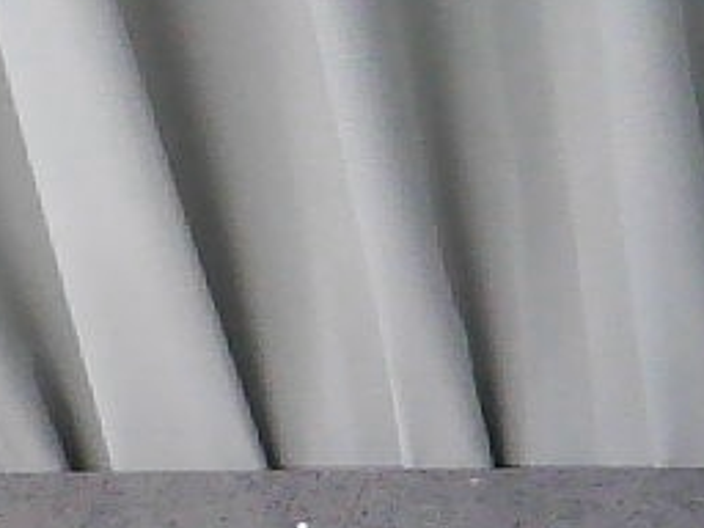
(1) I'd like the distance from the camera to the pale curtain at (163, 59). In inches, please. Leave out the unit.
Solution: 26.6
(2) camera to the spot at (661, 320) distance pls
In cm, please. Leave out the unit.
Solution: 66.7
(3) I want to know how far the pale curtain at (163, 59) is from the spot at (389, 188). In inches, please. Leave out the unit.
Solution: 5.1
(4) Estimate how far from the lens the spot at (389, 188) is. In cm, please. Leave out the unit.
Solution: 66.1
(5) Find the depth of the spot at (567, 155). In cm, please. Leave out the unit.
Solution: 65.4
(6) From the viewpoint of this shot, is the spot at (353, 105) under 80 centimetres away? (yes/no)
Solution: Yes.
